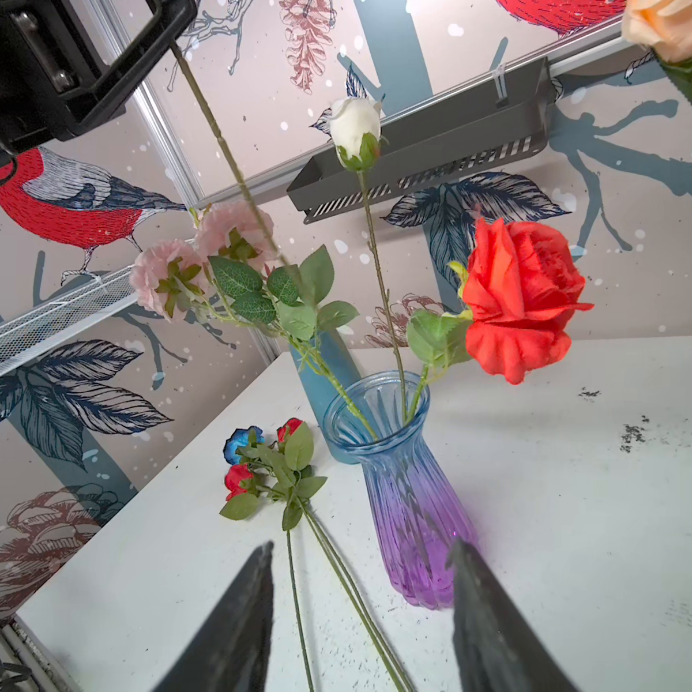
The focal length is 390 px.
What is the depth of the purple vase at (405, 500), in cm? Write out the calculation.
Physical span ≈ 22.9 cm
Edge pixels: (365, 378), (441, 608)
Span in pixels = sqrt((441 - 365)^2 + (608 - 378)^2) = 242 px
Distance from the camera = focal length * physical span / span in pixels = 390 * 22.9 / 242 = 36.9 cm
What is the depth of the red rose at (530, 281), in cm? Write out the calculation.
Physical span ≈ 8.6 cm
Edge pixels: (511, 383), (542, 224)
Span in pixels = sqrt((542 - 511)^2 + (383 - 224)^2) = 162 px
Distance from the camera = focal length * physical span / span in pixels = 390 * 8.6 / 162 = 20.7 cm
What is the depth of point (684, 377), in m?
0.535
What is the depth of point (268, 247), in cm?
37.6
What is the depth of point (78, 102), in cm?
18.5
